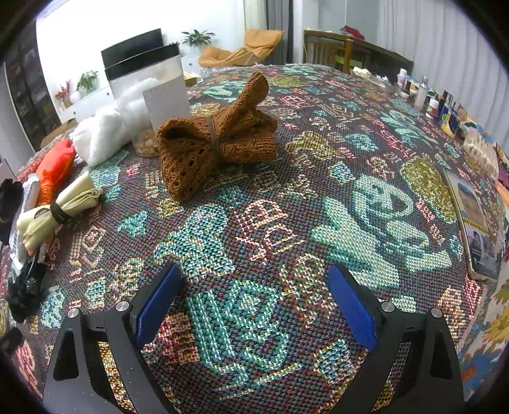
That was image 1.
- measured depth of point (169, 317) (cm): 10.1
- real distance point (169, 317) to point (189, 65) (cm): 293.9
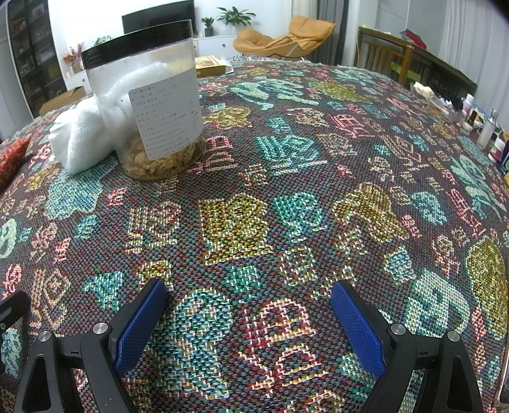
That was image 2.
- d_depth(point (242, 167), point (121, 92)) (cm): 6.9
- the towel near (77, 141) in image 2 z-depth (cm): 15.3
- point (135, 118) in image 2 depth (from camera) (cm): 12.9
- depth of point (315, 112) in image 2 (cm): 26.1
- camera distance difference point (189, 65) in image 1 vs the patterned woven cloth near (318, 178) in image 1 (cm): 188.9
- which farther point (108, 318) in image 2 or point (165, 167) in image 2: point (165, 167) in image 2
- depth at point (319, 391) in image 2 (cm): 7.7
